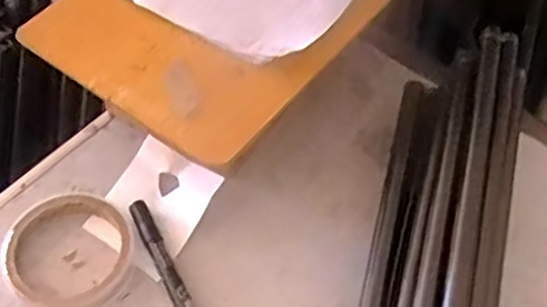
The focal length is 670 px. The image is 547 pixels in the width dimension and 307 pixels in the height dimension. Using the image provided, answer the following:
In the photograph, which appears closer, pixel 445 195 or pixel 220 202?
pixel 445 195

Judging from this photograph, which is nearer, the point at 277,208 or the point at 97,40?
the point at 97,40

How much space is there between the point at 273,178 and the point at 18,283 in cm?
21.0

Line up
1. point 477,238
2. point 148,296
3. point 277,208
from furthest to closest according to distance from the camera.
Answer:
point 277,208
point 148,296
point 477,238

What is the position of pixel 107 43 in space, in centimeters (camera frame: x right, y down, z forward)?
(-11.8, -7.8, 47.3)

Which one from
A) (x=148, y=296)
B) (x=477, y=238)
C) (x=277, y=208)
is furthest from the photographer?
(x=277, y=208)

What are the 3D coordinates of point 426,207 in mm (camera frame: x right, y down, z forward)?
(104, 37, 458)

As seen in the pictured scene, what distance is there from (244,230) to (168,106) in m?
0.125

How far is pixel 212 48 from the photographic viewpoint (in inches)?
18.66

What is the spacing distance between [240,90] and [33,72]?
420 millimetres

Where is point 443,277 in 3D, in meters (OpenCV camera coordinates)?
(0.106, 0.077, 0.416)

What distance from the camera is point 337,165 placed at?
0.558 m

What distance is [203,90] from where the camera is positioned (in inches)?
17.75

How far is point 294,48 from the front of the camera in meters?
0.466

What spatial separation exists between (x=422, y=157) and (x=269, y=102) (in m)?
0.125

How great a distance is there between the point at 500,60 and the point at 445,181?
0.126 meters

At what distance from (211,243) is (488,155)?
21.3cm

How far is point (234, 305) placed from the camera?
481 mm

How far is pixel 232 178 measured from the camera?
53.9cm

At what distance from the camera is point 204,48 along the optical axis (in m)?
0.474

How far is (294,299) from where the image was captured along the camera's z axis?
1.591 feet

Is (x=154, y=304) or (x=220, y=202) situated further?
(x=220, y=202)

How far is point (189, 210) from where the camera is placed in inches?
20.31
